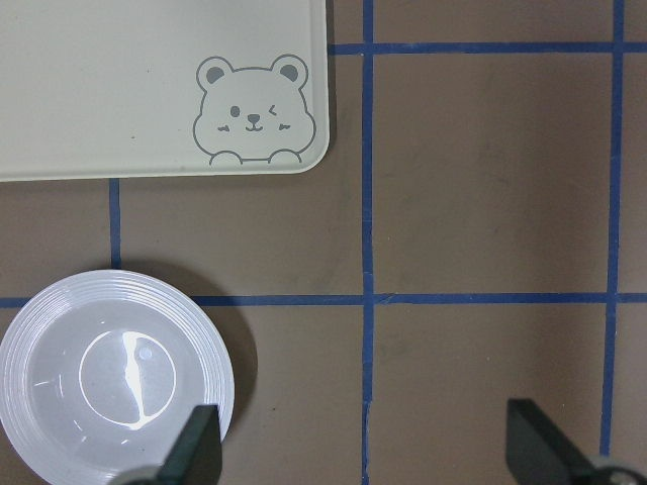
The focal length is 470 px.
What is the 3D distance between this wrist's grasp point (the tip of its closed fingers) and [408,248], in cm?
30.6

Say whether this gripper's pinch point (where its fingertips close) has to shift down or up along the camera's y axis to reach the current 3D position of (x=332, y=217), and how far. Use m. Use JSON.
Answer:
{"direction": "up", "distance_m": 0.082}

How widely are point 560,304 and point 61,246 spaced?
48.9 cm

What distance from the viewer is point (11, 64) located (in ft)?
1.451

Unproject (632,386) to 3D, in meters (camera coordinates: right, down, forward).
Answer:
(0.302, 0.142, 0.460)

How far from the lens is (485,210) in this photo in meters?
0.450

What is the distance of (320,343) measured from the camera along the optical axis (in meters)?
0.460

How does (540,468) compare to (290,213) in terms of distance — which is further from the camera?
(290,213)

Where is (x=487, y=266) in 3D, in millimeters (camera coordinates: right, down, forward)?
(156, 23, 454)

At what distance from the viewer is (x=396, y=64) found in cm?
44.2

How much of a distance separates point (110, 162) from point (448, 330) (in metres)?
0.363

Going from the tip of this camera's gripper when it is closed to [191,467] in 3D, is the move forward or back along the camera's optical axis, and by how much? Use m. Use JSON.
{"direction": "back", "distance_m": 0.044}

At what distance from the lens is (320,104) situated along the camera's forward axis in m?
0.442

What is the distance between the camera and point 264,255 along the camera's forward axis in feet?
1.494

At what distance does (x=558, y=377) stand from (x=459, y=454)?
0.123 m

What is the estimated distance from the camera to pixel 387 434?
466 mm

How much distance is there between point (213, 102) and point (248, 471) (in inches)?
14.29

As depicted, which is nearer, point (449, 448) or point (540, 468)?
point (540, 468)

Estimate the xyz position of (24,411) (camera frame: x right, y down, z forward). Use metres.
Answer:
(-0.282, 0.159, 0.438)

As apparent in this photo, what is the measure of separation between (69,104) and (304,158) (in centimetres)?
22.9

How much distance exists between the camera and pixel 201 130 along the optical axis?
1.461 ft

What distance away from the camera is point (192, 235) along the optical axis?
45.5cm

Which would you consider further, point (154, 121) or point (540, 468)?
point (154, 121)

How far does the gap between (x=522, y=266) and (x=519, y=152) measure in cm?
10.9

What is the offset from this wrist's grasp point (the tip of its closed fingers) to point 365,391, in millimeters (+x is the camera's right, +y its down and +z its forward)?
(27, 89, 303)
